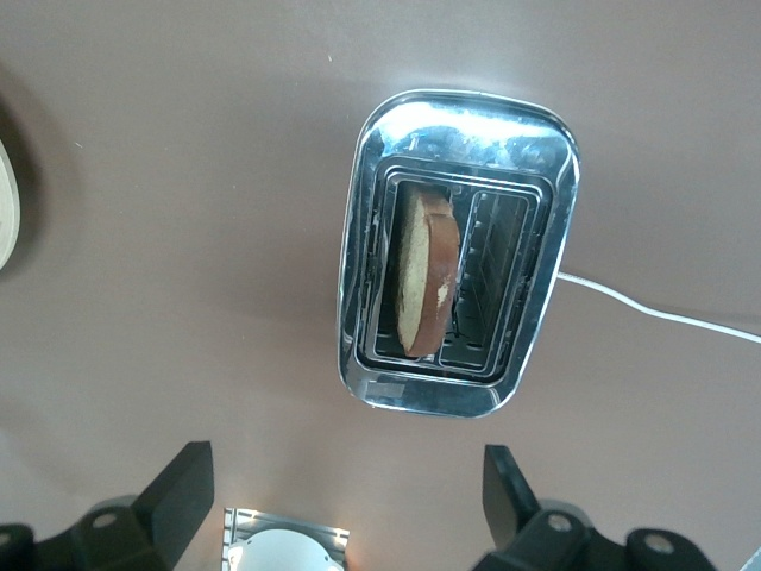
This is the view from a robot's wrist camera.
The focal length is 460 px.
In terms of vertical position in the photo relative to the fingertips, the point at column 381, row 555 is further down.
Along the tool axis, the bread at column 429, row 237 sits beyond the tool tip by 126 mm.
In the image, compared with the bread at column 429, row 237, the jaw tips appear lower.
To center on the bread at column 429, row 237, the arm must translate right.
